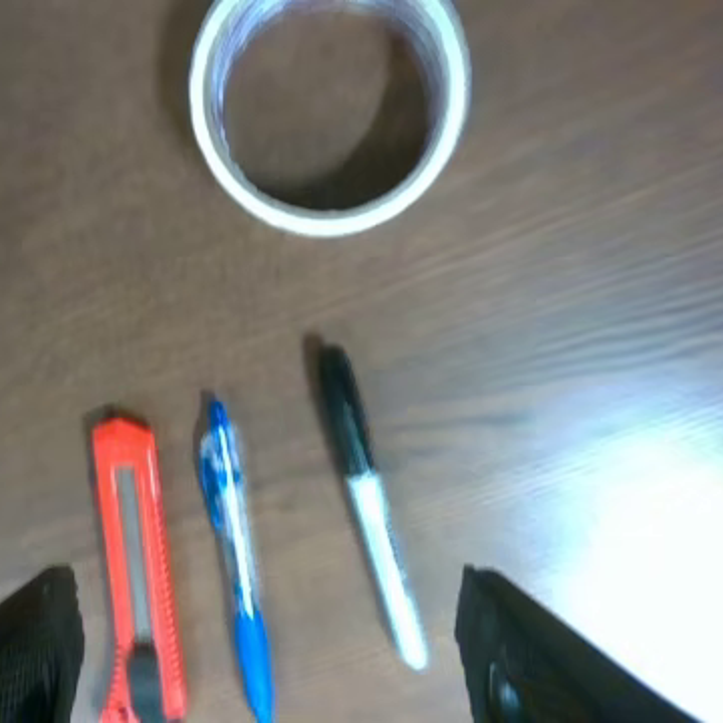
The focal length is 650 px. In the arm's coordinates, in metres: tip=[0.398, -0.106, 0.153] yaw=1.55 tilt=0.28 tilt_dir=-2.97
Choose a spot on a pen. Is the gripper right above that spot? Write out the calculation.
Pen: pixel (340, 392)
Where the gripper would land: (298, 385)
Gap right in the picture: about 0.016 m
Gap up in the picture: about -0.002 m
Picture right, in the arm's axes = (cos(yaw), sin(yaw)) = (cos(1.55), sin(1.55)) = (0.021, 1.000)
Picture up, in the arm's axes = (-sin(yaw), cos(yaw)) = (-1.000, 0.021)
Move = gap right * picture right + gap up * picture up = 0.016 * (0.021, 1.000) + (-0.002) * (-1.000, 0.021) = (0.002, 0.016) m
Target = tip + move = (0.398, -0.106) + (0.002, 0.016) = (0.400, -0.090) m
Distance to move = sqrt(0.002^2 + 0.016^2) = 0.016 m
Lined up (within 0.02 m)? 0.016 < 0.02, so yes
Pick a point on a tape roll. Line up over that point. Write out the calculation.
Tape roll: pixel (436, 53)
Where the gripper would land: (298, 385)
Gap right in the picture: about 0.046 m
Gap up in the picture: about 0.117 m
Picture right, in the arm's axes = (cos(yaw), sin(yaw)) = (cos(1.55), sin(1.55)) = (0.021, 1.000)
Picture up, in the arm's axes = (-sin(yaw), cos(yaw)) = (-1.000, 0.021)
Move = gap right * picture right + gap up * picture up = 0.046 * (0.021, 1.000) + 0.117 * (-1.000, 0.021) = (-0.116, 0.048) m
Target = tip + move = (0.398, -0.106) + (-0.116, 0.048) = (0.282, -0.058) m
Distance to move = sqrt((-0.116)^2 + 0.048^2) = 0.126 m
Lined up before the move (within 0.02 m)? 0.126 >= 0.02, so no
